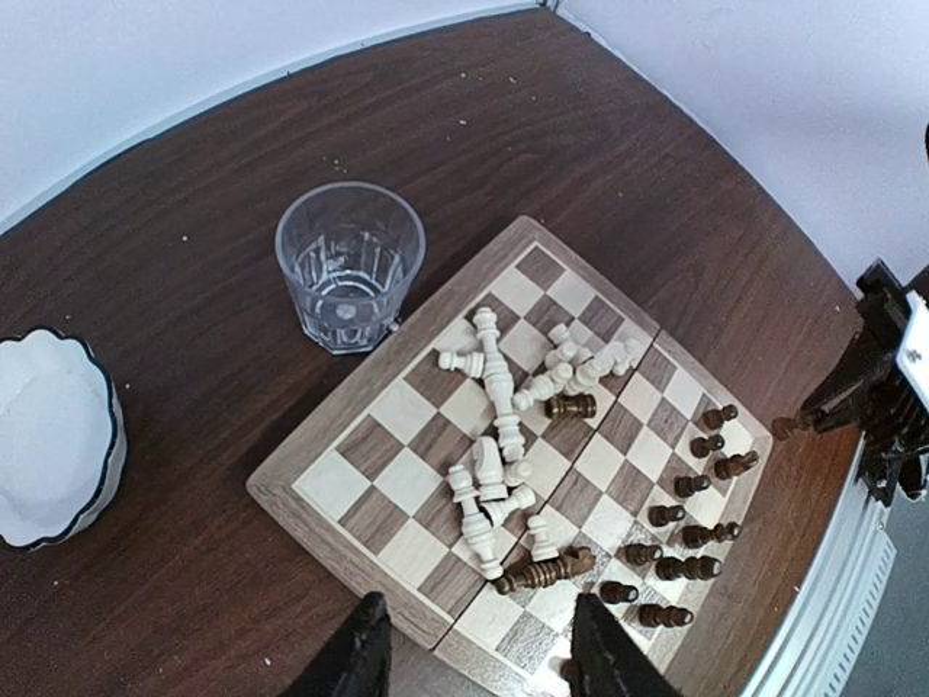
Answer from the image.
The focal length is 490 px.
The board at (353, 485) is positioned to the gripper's left.
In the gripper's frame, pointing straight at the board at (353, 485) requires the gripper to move down.
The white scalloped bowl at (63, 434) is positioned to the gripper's left.
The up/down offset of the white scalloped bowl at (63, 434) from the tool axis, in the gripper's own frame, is 56 millimeters down.
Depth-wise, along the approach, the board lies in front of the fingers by 153 millimeters.
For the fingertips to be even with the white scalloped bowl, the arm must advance 134 millimeters.
